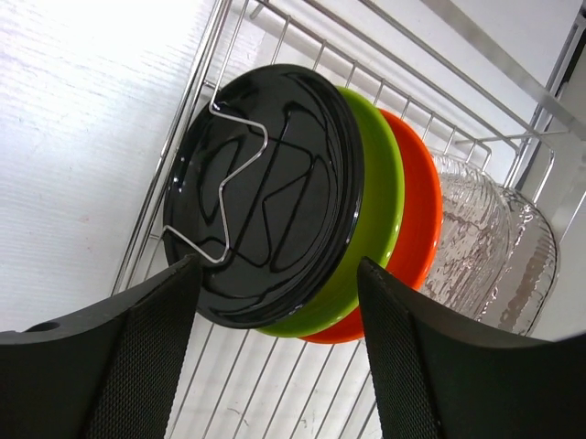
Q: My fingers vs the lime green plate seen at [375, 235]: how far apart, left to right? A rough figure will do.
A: About 2 inches right, I think.
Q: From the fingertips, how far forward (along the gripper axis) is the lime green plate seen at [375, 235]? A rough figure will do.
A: 1 inch from the fingertips.
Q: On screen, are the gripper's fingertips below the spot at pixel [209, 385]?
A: Nope.
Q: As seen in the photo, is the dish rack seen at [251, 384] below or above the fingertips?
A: In the photo, the dish rack seen at [251, 384] is below the fingertips.
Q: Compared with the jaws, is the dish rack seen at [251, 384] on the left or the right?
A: The answer is left.
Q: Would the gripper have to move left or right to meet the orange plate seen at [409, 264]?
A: Looks like right.
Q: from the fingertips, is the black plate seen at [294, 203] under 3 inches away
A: Yep
